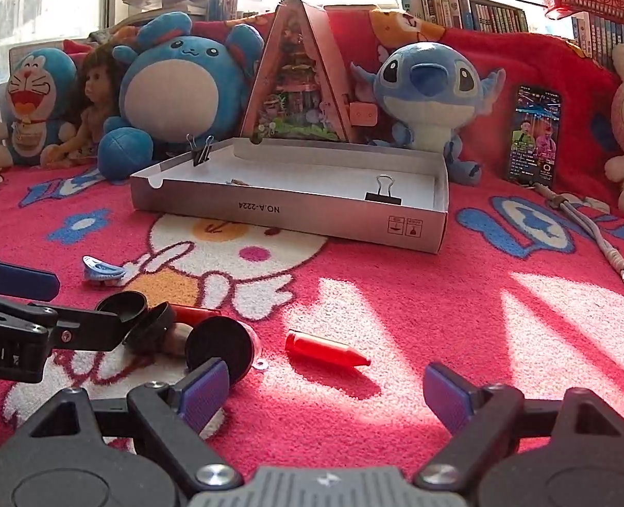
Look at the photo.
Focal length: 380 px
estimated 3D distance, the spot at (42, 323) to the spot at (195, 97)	44 cm.
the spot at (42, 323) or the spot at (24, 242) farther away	The spot at (24, 242).
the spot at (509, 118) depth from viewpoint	50 cm.
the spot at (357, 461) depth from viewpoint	13 cm.
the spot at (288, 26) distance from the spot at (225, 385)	49 cm.
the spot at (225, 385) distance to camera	12 cm.
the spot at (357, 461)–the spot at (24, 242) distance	35 cm.
